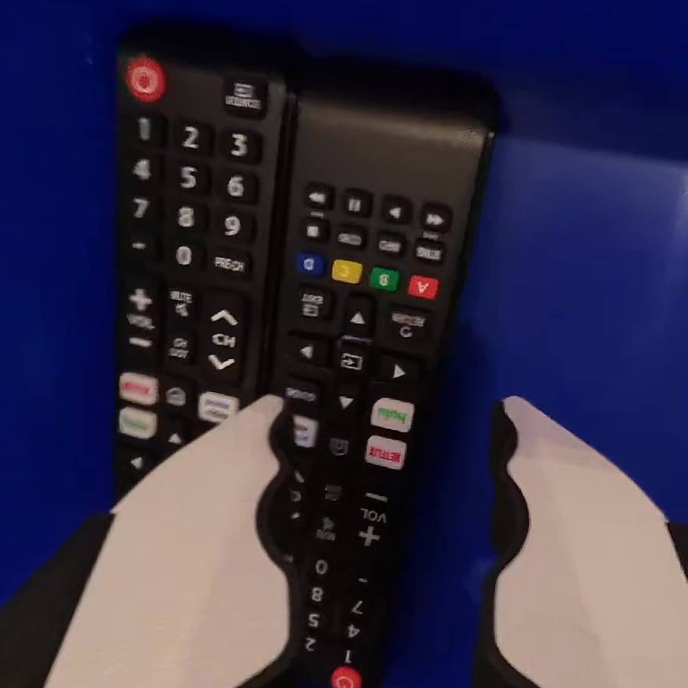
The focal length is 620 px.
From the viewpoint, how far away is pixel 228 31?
17.1cm

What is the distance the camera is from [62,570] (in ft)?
0.27

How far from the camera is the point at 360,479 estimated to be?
0.513 ft

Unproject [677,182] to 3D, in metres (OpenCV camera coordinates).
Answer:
(0.076, -0.036, 0.143)

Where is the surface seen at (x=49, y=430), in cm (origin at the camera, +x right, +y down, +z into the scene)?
(-7.6, 2.4, 16.8)

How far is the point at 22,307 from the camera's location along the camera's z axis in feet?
0.51

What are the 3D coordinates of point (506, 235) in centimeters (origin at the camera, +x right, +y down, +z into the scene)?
(4.1, -2.6, 15.7)

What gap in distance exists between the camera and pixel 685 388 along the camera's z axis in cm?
14.8

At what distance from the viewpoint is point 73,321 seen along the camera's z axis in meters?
0.17

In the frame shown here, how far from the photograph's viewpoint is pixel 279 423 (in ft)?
0.38

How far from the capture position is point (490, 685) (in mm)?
66

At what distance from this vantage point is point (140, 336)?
168mm

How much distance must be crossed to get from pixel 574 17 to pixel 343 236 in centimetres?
6.1
